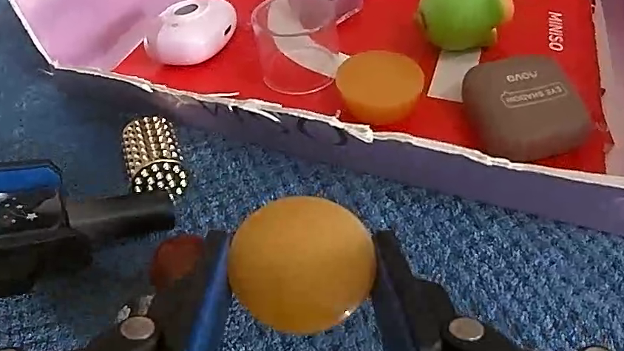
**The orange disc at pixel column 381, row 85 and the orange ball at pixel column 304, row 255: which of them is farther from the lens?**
The orange disc is the farther one.

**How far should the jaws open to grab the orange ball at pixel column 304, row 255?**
roughly 1.4 in

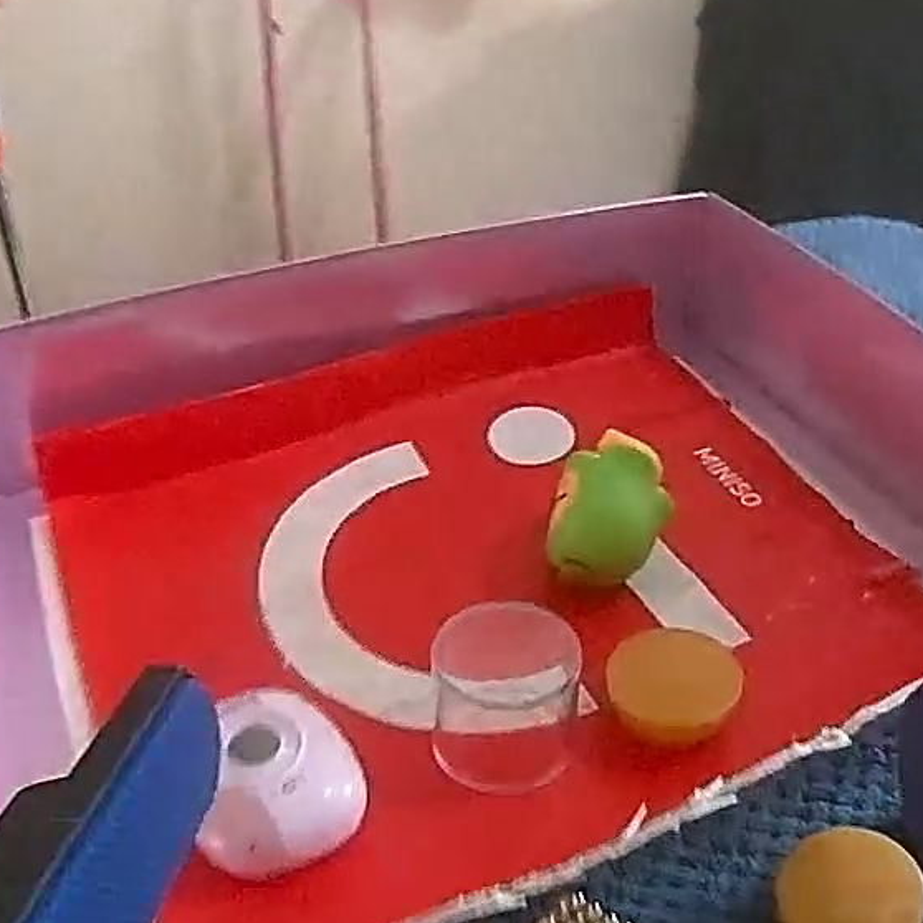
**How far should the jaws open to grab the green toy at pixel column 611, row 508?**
roughly 1.3 in

